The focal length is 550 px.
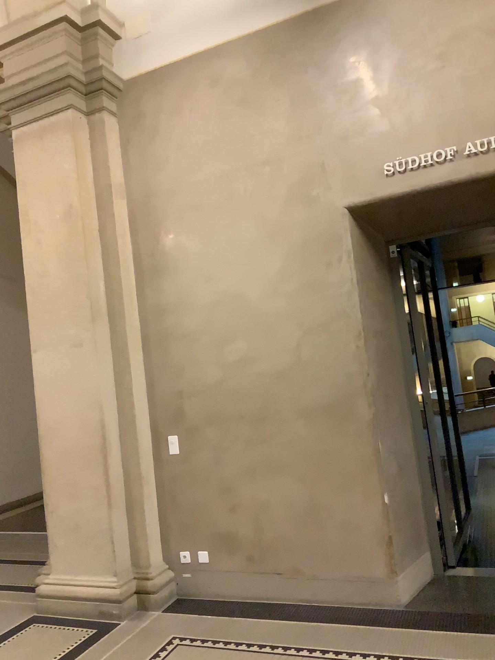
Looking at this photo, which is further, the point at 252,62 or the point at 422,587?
the point at 252,62

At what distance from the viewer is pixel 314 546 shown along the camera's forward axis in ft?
12.7

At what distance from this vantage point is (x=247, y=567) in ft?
13.4

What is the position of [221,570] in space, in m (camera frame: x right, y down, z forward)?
(-0.19, 1.87, 4.15)

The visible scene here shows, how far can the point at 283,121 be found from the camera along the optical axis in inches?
160

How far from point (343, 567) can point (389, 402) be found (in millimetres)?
1189

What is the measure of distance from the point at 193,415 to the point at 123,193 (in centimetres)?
192

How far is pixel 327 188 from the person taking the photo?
392cm

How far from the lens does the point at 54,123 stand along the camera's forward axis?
14.6 ft

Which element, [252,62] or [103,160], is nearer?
[252,62]

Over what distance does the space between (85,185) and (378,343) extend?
265 cm

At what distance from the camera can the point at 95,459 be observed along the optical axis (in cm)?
423

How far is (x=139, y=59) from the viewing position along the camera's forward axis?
456 centimetres

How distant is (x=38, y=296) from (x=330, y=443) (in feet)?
8.37

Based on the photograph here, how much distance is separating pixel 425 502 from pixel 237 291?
7.12 feet

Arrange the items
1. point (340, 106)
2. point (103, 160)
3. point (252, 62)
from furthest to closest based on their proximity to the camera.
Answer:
point (103, 160) > point (252, 62) > point (340, 106)

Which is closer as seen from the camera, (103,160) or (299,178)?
(299,178)

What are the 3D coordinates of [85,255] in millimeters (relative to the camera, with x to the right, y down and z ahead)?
(-1296, -543, 4406)

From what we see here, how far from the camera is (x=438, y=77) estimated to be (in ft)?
11.9

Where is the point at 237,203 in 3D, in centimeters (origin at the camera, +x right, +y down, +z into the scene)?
(-7, -91, 420)

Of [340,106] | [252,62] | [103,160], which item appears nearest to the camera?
[340,106]

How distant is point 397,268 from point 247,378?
58.2 inches

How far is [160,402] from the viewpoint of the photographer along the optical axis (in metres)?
4.39
